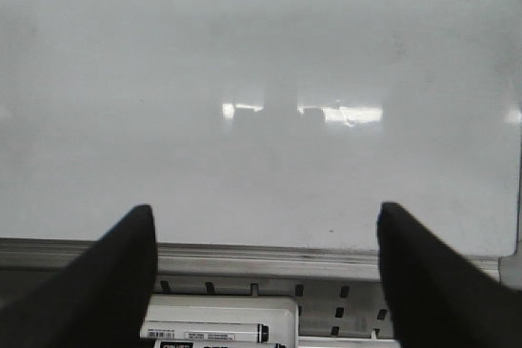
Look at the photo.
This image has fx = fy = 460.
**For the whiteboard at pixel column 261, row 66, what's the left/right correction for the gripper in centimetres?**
0.4 centimetres left

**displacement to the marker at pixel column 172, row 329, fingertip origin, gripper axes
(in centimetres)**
8.3 centimetres left; 25.5 centimetres down; 22.1 centimetres forward

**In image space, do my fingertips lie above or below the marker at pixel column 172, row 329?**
above

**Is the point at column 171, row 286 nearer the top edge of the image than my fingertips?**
no

